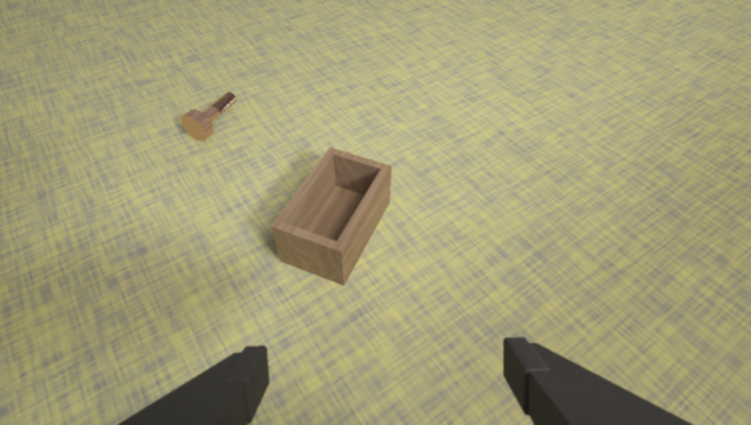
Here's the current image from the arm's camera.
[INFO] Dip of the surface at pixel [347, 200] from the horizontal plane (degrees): 0°
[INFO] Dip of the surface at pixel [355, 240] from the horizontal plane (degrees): 90°
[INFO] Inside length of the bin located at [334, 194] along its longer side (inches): 3 in
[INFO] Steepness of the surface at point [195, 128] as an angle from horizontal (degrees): 90°
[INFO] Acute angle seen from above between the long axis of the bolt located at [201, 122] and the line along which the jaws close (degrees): 62°
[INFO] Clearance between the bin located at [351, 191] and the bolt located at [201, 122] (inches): 5 in
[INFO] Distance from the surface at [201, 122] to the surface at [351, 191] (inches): 6 in
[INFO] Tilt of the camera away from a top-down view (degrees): 40°
